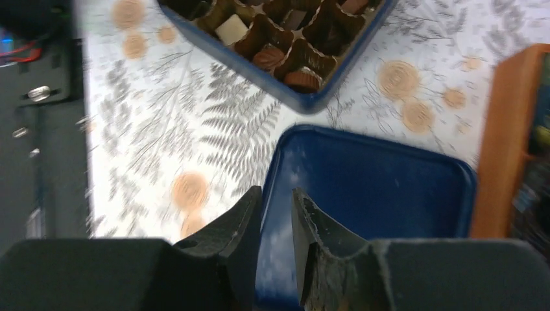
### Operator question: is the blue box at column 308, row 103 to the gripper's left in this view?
no

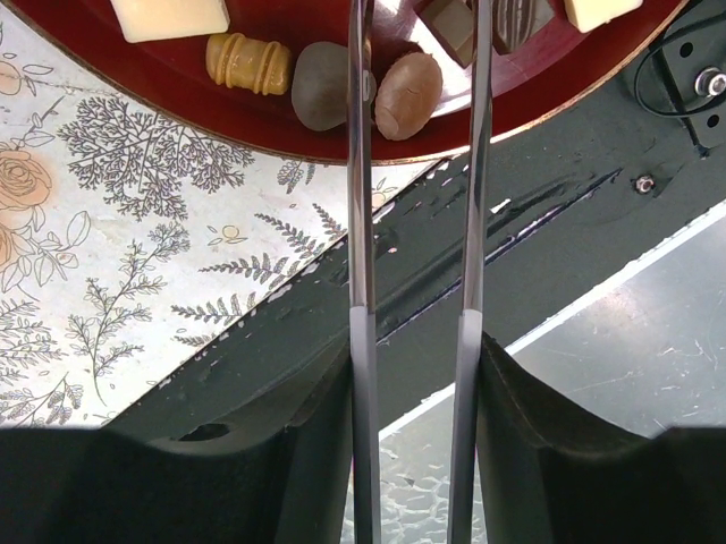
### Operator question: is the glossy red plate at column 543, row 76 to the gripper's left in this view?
no

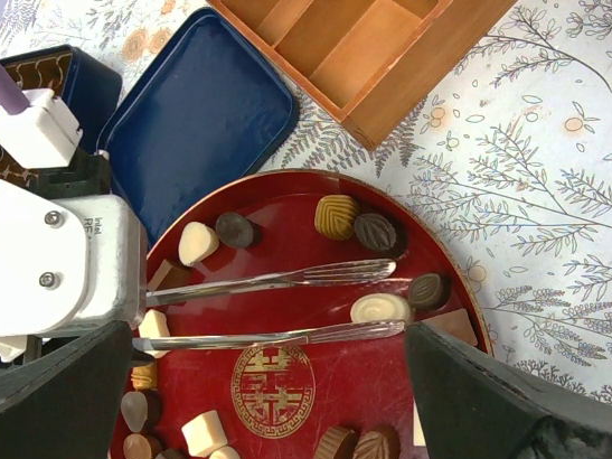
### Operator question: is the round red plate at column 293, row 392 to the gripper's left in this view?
no

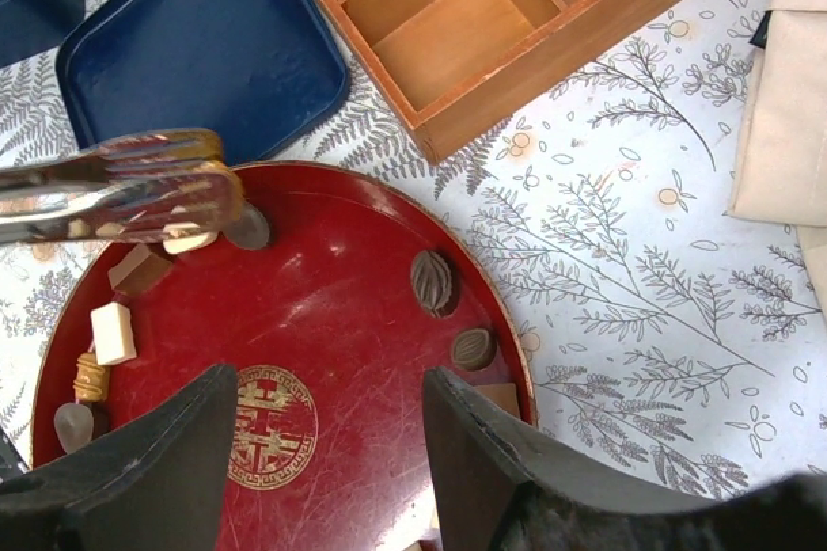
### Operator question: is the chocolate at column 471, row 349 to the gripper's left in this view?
no

